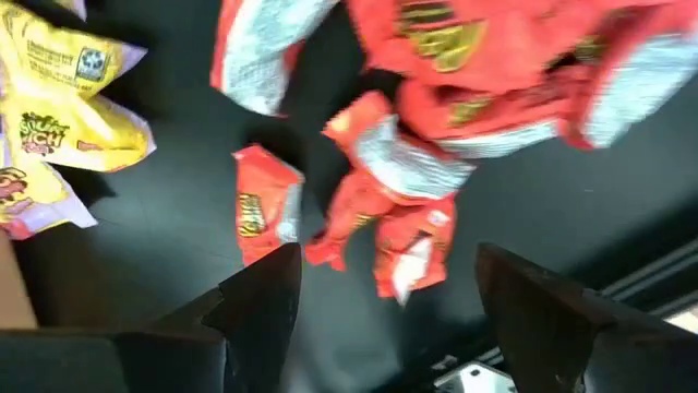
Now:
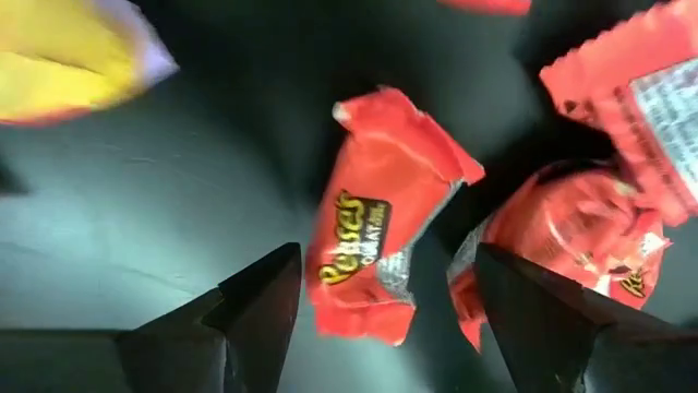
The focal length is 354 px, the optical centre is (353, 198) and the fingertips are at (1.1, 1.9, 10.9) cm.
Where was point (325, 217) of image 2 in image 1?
[236, 202]
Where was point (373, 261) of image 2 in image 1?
[265, 225]
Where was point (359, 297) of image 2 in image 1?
[265, 245]
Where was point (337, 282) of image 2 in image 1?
[249, 236]
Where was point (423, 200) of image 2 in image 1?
[275, 194]
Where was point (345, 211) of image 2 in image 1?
[241, 200]
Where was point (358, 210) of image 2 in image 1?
[247, 199]
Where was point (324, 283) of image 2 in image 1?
[241, 236]
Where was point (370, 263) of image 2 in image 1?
[264, 227]
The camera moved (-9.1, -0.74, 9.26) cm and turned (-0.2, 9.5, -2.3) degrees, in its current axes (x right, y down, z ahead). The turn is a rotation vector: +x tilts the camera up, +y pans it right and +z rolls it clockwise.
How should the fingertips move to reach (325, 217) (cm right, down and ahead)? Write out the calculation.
In image 1: (236, 202)
Lens distortion: small
Without the rotation = (236, 202) rotated by (0.2, -9.5, 2.3) degrees = (166, 195)
Shift in x = 166 - 325 = -159 px
Pixels from centre = 166 - 353 = -187 px
Depth = (focal length · move right - pixels from centre · move ahead) / shift = (354 · (-9.1) - (-187) · 9.26) / (-159) = (-3221.4 - (-1731.62)) / (-159) = -1489.78 / (-159) = 9.4 cm
Right of the camera = (x - centre x) · depth / focal length = (325 - 353) · 9.4 / 354 = -0.7 cm
Down from the camera = (y - centre y) · depth / focal length = (217 - 198) · 9.4 / 354 = 0.5 cm
From the fingertips = (right, down, depth) - fingertips = (-0.7, 0.5, 9.4) - (1.1, 1.9, 10.9) = (-1.8, -1.4, -1.5) cm
Would closing now pinch that exact spot? maybe
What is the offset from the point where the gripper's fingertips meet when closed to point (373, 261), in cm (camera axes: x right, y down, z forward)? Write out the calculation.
In image 1: (265, 225)
Lens distortion: small
Without the rotation = (265, 225) rotated by (0.2, -9.5, 2.3) degrees = (198, 220)
Shift in x = 198 - 373 = -175 px
Pixels from centre = 198 - 353 = -155 px
Depth = (focal length · move right - pixels from centre · move ahead) / shift = (354 · (-9.1) - (-155) · 9.26) / (-175) = (-3221.4 - (-1435.3)) / (-175) = -1786.1 / (-175) = 10.2 cm
Right of the camera = (x - centre x) · depth / focal length = (373 - 353) · 10.2 / 354 = 0.6 cm
Down from the camera = (y - centre y) · depth / focal length = (261 - 198) · 10.2 / 354 = 1.8 cm
From the fingertips = (right, down, depth) - fingertips = (0.6, 1.8, 10.2) - (1.1, 1.9, 10.9) = (-0.5, -0.1, -0.7) cm
Would closing now pinch that exact spot? yes
